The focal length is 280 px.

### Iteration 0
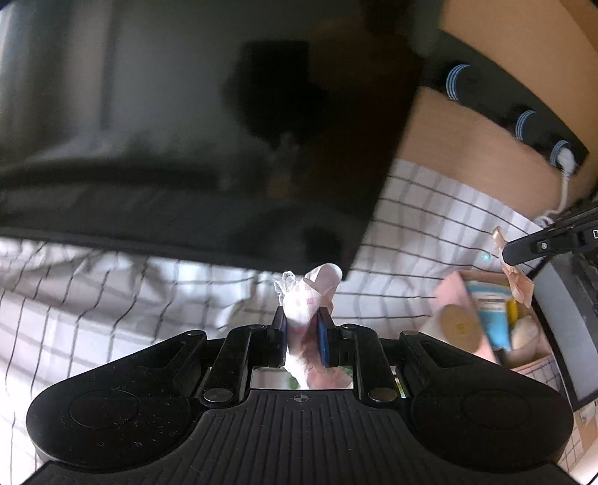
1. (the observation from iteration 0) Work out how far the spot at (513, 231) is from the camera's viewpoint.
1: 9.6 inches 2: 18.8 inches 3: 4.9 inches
2

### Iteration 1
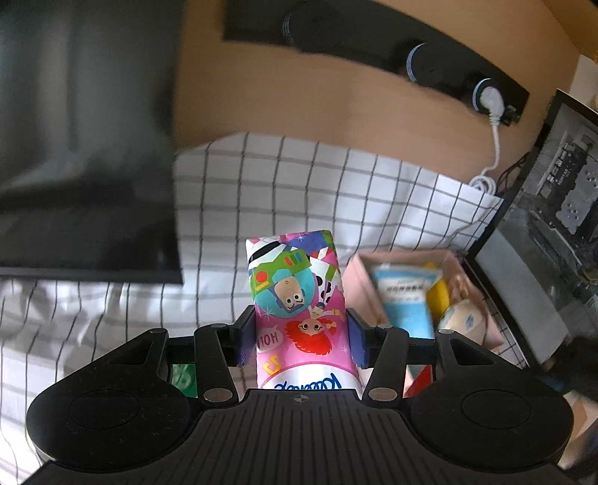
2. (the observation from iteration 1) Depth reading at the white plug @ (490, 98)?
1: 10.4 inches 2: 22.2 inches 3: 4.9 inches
1
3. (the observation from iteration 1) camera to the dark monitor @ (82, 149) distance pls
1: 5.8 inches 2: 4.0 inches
1
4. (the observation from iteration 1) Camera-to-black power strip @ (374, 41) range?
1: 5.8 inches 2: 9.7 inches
2
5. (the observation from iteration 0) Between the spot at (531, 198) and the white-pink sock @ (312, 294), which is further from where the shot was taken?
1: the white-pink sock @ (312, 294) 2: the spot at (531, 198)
2
